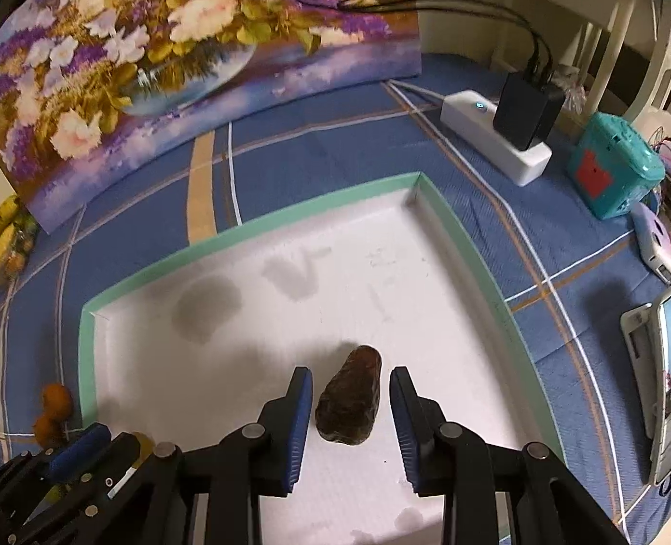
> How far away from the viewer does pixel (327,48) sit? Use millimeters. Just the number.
268
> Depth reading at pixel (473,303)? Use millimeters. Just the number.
172
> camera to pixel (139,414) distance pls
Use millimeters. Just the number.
163
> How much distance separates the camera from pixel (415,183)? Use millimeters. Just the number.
197
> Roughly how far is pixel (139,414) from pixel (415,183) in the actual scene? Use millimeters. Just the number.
261
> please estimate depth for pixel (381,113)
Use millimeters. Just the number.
278
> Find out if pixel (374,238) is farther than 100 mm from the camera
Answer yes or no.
yes
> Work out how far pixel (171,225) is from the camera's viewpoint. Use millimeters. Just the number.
232
